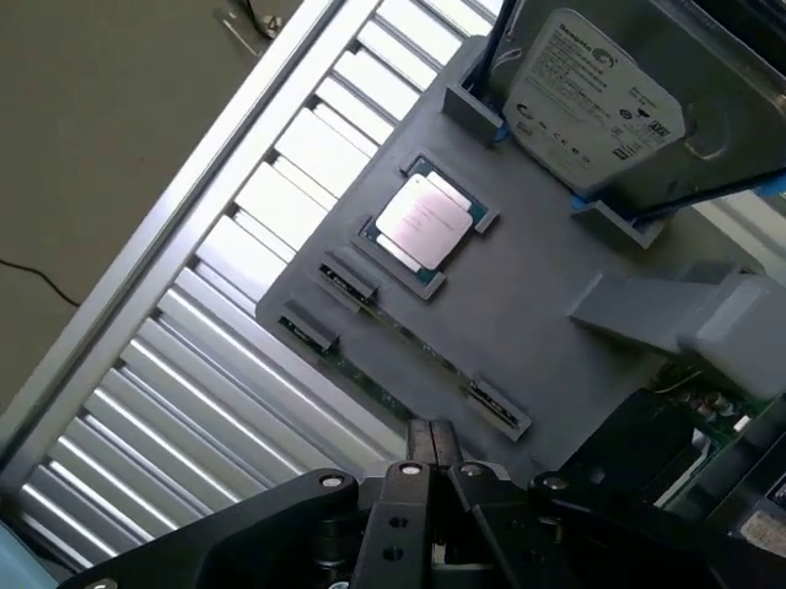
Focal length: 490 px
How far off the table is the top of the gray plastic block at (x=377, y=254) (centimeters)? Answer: Approx. 2.0 centimetres.
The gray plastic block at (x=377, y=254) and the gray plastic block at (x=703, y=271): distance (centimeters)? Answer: Approx. 17.6 centimetres.
